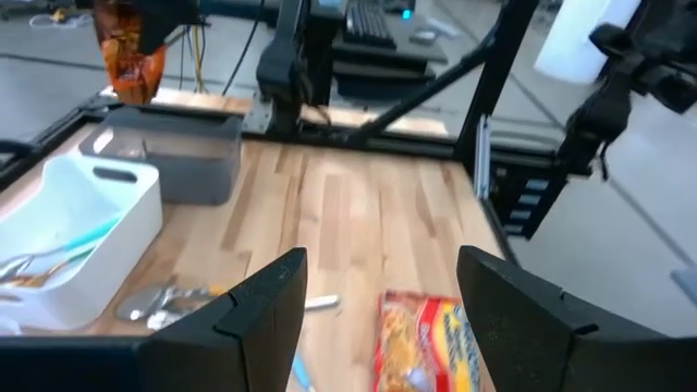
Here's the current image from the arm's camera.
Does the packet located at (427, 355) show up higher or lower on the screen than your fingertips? In the picture, the packet located at (427, 355) appears lower than the fingertips.
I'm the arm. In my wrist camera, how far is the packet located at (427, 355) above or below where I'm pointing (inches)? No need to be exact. Nudge it 8 inches down.
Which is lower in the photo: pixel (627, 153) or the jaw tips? The jaw tips are lower in the photo.
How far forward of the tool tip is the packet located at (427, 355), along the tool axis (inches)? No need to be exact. Looks like 7 inches.
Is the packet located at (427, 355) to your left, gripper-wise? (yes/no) no
